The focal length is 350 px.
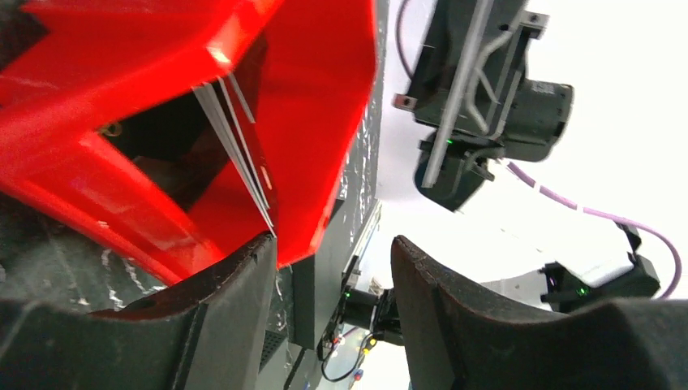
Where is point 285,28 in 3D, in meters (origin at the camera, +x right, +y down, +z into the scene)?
(-0.034, -0.110, 0.225)

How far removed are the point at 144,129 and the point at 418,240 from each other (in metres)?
0.778

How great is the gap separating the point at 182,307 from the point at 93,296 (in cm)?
11.2

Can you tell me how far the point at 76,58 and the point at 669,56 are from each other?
71.5 cm

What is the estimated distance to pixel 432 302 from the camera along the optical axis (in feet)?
0.265

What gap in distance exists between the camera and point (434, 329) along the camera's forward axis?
8.0 cm

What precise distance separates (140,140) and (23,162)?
6.8 centimetres

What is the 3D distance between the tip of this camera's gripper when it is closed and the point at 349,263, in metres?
0.522

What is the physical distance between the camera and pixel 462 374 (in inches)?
2.50

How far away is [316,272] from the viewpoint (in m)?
0.370

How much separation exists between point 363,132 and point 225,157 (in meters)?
0.382

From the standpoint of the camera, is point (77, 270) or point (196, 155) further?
point (196, 155)

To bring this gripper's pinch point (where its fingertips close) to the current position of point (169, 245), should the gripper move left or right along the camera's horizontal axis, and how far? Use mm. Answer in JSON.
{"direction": "left", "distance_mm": 63}

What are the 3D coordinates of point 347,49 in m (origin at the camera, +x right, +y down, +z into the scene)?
(0.006, -0.095, 0.223)

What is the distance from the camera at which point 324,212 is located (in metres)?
0.183

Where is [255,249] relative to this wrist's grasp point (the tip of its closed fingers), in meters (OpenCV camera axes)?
(-0.025, -0.001, -0.032)

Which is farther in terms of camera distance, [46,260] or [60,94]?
[46,260]

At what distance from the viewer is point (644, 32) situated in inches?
19.97

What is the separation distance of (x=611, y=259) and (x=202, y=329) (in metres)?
0.434

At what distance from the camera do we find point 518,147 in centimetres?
32.6

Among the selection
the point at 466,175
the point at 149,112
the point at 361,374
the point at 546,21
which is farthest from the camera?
the point at 361,374

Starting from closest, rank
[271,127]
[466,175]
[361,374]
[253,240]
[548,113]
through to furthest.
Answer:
1. [253,240]
2. [271,127]
3. [548,113]
4. [466,175]
5. [361,374]

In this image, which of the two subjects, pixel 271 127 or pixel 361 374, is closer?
pixel 271 127

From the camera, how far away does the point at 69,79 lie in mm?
94

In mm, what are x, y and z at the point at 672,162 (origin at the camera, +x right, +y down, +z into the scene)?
(549, -58, 567)

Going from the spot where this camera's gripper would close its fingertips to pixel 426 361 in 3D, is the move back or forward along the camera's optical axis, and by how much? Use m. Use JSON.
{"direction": "back", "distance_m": 0.062}

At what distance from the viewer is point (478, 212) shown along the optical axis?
37.6cm
